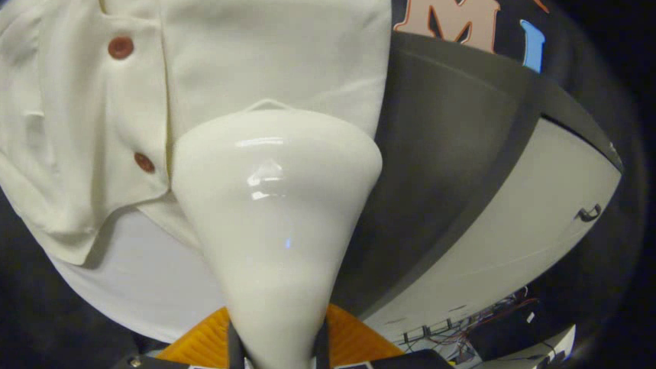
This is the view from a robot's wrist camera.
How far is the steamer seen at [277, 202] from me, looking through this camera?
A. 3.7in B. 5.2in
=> A.
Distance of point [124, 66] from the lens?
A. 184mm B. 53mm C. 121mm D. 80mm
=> D.
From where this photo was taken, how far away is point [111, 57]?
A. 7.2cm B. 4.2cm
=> A.
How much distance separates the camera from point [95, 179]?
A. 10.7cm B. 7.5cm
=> A.
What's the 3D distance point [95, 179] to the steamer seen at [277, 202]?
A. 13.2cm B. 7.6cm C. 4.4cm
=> A.
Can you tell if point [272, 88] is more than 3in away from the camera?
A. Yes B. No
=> A.
